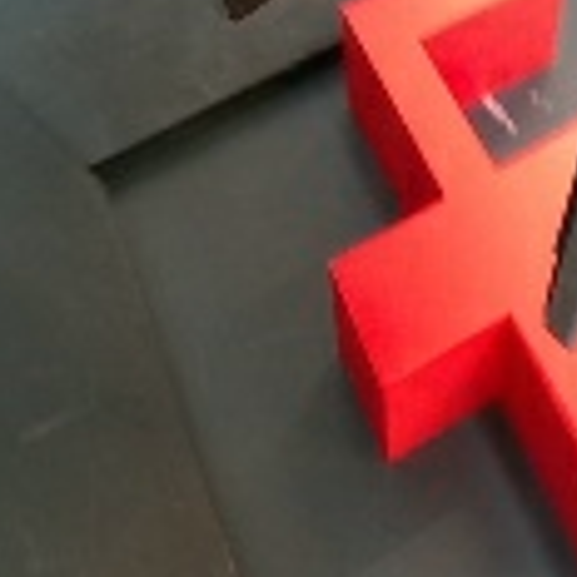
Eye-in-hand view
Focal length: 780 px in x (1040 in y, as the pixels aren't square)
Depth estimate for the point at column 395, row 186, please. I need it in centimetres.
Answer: Roughly 23.6 centimetres.
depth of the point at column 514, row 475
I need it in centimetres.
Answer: Its depth is about 19.2 centimetres.
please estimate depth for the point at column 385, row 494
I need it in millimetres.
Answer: I'd say 195 millimetres.
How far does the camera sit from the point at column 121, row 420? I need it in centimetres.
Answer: 18.8 centimetres.
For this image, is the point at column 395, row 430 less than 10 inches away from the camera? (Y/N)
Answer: Y
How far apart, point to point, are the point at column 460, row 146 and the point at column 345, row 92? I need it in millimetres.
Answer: Estimated: 65 millimetres.
